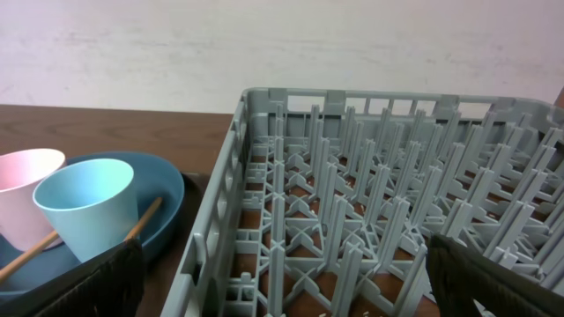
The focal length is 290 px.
How far to the side of the end effector does the light-blue cup at (85, 198) lie?
Something like 19.4 centimetres to the left.
Give the lateral move that would center the gripper on the pink cup at (28, 165).
Roughly 26.1 centimetres to the left for the pink cup at (28, 165).
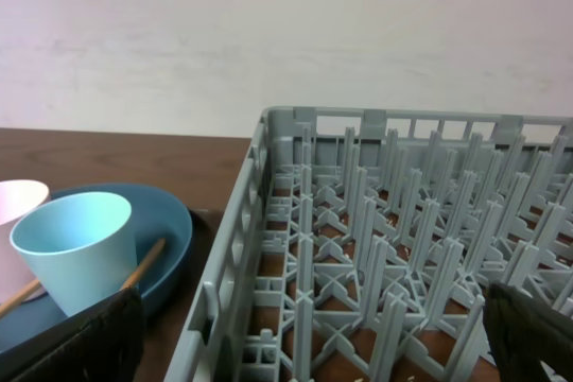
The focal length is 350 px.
How far to the side of the end effector does the pink cup at (2, 200) lie?
Something like 26.2 centimetres to the left.
Give the lateral move that would center the gripper on the light-blue cup at (56, 239).
Roughly 20.0 centimetres to the left for the light-blue cup at (56, 239).
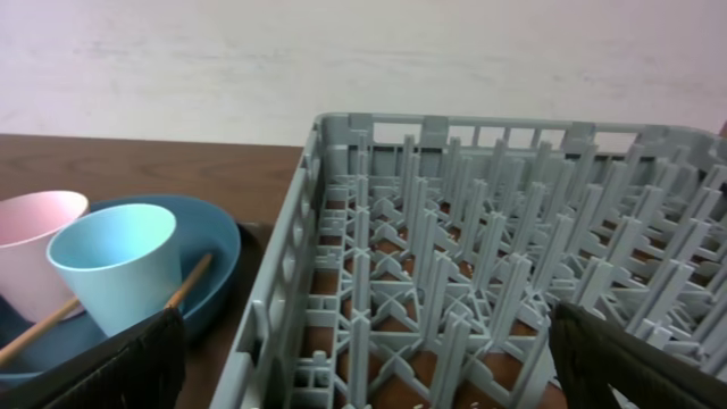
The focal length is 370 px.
How far to the side of the end effector does the light-blue cup at (115, 251) lie?
Something like 19.1 centimetres to the left.
Give the lateral move that would center the gripper on the pink cup at (36, 214).
Roughly 26.1 centimetres to the left for the pink cup at (36, 214).
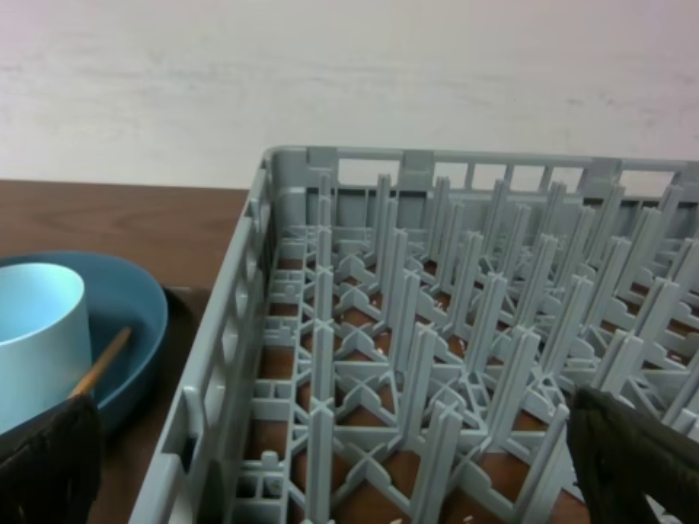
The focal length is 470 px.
How far to the side of the end effector does the light-blue cup at (3, 328) lie?
Something like 19.4 centimetres to the left.
